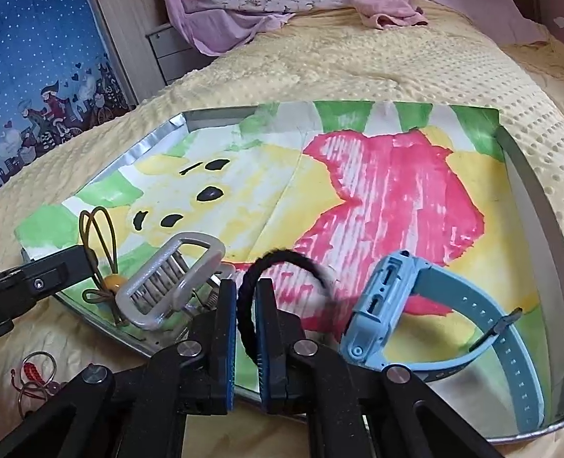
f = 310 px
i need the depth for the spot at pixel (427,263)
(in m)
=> 0.126m
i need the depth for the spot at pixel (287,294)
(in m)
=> 0.165m
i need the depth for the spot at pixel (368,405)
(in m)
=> 0.070m
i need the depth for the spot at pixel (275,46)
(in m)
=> 0.705m
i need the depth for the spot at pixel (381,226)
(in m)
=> 0.195m
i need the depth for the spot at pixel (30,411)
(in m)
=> 0.108m
